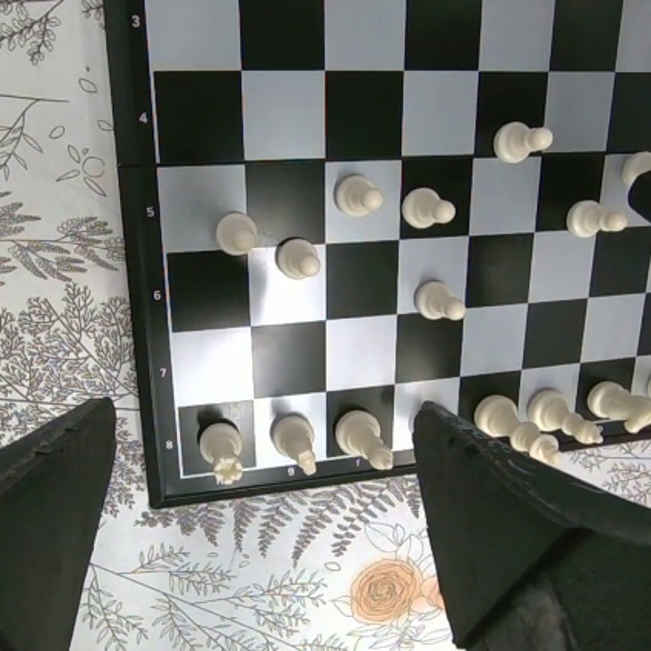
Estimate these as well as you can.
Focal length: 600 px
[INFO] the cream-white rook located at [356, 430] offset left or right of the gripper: 39 millimeters right
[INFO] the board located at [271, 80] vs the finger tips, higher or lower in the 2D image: higher
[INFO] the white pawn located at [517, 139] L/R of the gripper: right
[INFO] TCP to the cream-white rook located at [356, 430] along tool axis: 54 millimeters
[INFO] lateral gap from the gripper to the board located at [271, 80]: 2 millimeters right
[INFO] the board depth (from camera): 220 millimeters
